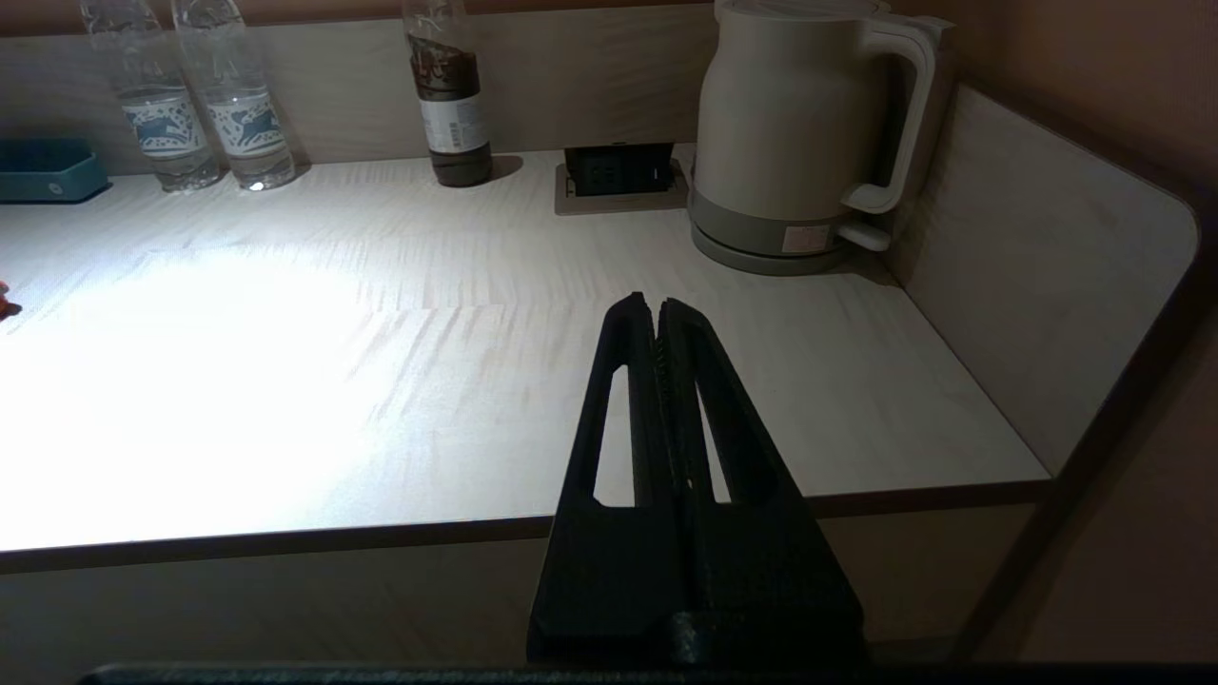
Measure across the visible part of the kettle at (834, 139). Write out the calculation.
True span ≈ 16.0 cm
Edge pixels: (700, 119), (914, 151)
Span in the image = √((914 − 700)² + (151 − 119)²) = 216 px
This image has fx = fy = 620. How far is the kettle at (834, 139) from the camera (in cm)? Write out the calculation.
Depth = focal length × true span ÷ span in the image = 620 × 16.0 ÷ 216 = 45.9 cm
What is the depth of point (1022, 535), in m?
0.358
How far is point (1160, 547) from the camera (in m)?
0.292
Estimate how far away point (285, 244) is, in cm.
57.4
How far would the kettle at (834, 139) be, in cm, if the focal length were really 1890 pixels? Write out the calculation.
Depth = focal length × true span ÷ span in the image = 1890 × 16.0 ÷ 216 = 140.0 cm
